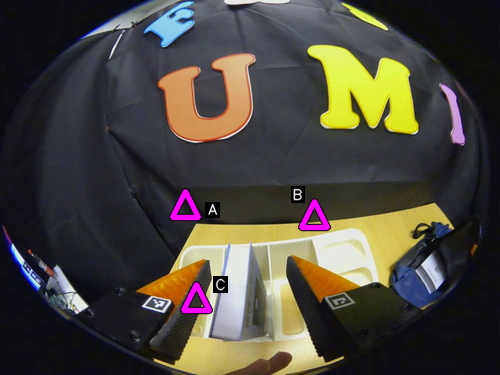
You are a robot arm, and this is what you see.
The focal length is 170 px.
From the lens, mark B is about 53 cm away.
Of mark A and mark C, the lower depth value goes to mark C.
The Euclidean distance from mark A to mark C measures 55 cm.
